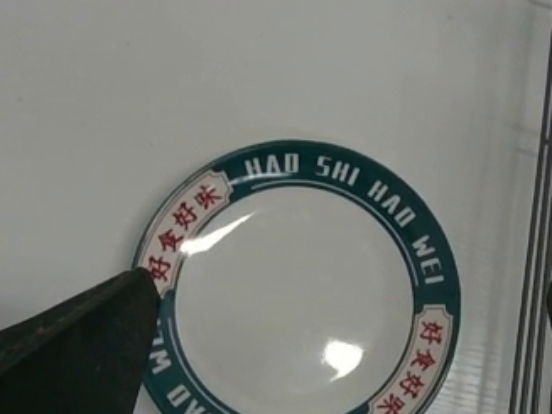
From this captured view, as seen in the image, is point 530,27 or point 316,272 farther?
point 530,27

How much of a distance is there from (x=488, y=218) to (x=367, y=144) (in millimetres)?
88

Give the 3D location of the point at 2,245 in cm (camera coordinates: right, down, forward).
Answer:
(-14.1, 2.0, 37.0)

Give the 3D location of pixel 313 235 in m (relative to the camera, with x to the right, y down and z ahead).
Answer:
(0.022, 0.016, 0.382)

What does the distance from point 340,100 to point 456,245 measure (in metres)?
0.113

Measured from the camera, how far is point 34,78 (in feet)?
1.288

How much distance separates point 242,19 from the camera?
0.411 metres

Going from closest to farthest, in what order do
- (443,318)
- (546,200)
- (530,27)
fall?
(443,318)
(546,200)
(530,27)

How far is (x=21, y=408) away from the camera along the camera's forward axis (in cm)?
10.1

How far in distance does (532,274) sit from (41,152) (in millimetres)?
291

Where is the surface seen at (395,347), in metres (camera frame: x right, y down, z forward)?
(0.068, 0.079, 0.369)

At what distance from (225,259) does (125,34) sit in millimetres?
145

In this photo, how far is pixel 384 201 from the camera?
0.383 m

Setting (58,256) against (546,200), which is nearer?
(58,256)

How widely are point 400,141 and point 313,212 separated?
0.235ft

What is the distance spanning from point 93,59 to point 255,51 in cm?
9.2

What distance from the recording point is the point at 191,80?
399mm

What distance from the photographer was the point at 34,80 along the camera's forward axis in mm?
392

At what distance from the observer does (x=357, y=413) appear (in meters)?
0.358

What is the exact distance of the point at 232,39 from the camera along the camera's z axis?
0.407 m

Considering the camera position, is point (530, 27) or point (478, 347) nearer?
point (478, 347)

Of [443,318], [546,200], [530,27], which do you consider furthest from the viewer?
[530,27]

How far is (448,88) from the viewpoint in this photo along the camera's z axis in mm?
411
